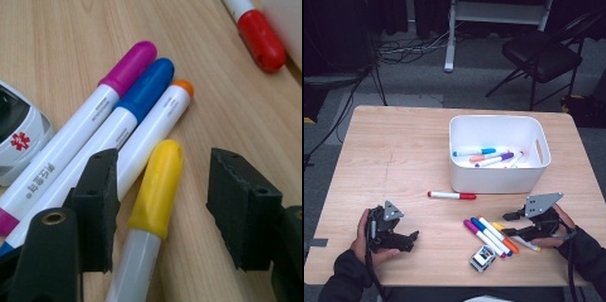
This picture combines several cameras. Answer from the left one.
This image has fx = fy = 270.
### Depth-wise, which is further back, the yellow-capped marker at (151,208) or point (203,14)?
point (203,14)

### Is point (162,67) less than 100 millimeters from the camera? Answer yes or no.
no

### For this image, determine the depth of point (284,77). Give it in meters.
about 0.18 meters

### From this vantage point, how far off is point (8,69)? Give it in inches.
about 7 inches

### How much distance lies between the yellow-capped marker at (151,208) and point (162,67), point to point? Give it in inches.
about 3 inches

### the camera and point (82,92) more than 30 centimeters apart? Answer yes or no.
no

